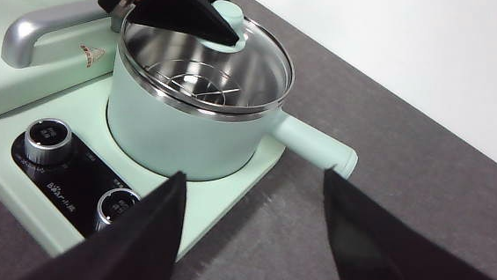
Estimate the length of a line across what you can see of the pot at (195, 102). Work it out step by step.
True span ≈ 15.3 cm
Edge pixels: (229, 2), (232, 172)
Span in the image = √((232 − 229)² + (172 − 2)²) = 170 px
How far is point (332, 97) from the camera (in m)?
0.630
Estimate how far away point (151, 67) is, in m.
0.374
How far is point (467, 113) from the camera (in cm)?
66.2
